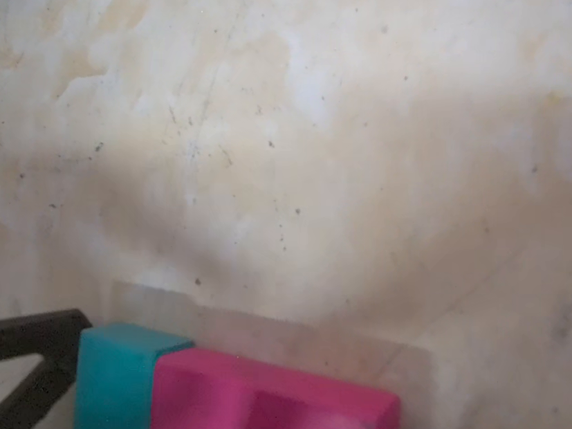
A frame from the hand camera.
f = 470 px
whether pixel (372, 198) is farther from the viewer than pixel (3, 233)
(1) No
(2) Yes
=> (1)
Estimate the distance between the camera and pixel (458, 88).
(1) 19.8 centimeters
(2) 14.1 centimeters
(3) 27.9 centimeters
(4) 10.0 centimeters
=> (4)
From the camera's point of view, how much farther is pixel (173, 210) than pixel (324, 402)?
(1) 4.3 centimeters
(2) 2.0 centimeters
=> (1)
